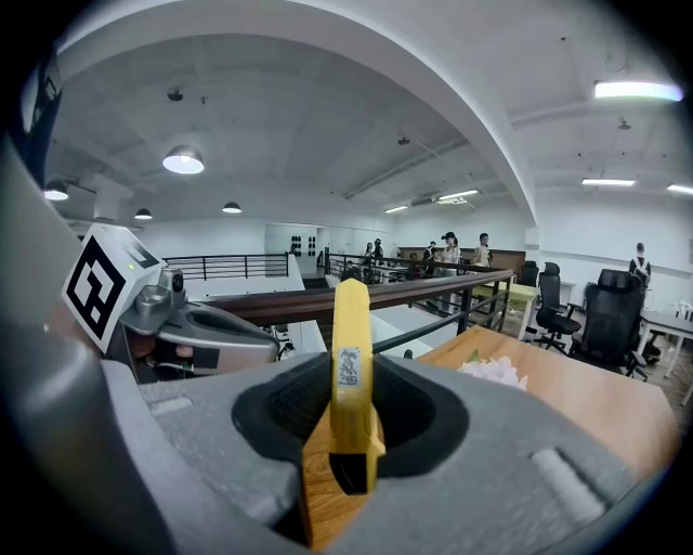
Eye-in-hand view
> pixel (373,131) vs the knife at (351,359), which is further away
Pixel (373,131) is further away.
> Which is the far one, pixel (353,421) or pixel (267,147)?
It would be pixel (267,147).
> How far is pixel (250,141) from me, looking through this camera, in centimetres?
Roughly 267.6 cm from the viewpoint.
> Where along the depth axis is pixel (240,320), counting from the camera, in centimetres?
About 16.4 cm.
> Depth reading at pixel (350,371), in centimetres?
It's about 10.4 cm away.
> Estimate the distance from the camera to pixel (459,279). (in centimetres)
79.7 cm.
